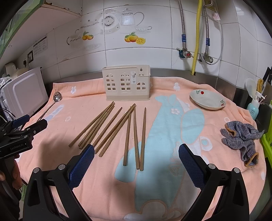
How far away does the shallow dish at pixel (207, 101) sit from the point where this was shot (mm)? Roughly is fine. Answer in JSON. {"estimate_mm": 409}
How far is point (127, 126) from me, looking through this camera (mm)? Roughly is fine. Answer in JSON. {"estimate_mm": 300}
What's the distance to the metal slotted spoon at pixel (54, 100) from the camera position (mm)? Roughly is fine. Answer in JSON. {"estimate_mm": 488}
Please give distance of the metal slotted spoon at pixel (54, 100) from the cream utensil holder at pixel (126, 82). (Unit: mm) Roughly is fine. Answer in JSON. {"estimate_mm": 466}
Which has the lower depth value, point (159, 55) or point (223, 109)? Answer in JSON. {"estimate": "point (223, 109)"}
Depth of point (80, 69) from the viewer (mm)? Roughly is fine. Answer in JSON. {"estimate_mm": 489}
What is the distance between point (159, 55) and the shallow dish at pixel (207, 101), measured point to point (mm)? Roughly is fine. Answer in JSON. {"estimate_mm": 321}
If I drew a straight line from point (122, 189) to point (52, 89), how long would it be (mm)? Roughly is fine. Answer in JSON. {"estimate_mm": 669}
